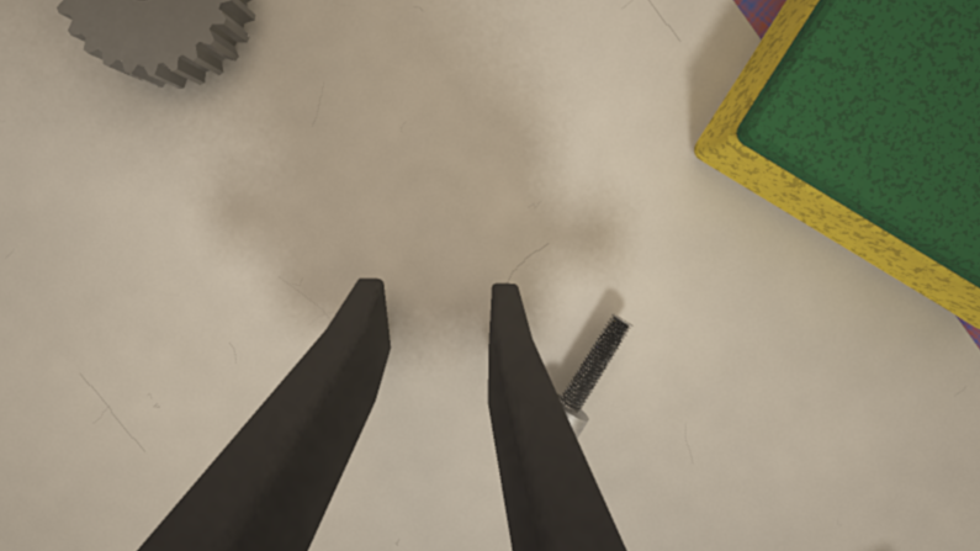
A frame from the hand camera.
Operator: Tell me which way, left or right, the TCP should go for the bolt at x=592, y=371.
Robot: right
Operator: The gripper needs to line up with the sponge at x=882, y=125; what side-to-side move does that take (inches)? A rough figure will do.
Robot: right 3 in
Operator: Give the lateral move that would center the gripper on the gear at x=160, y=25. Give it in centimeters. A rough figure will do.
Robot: left 6 cm
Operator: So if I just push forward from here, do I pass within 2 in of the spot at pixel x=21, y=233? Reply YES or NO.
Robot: NO
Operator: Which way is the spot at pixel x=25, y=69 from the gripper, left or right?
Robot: left
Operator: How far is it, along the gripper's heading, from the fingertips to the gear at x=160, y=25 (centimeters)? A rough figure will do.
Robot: 3 cm
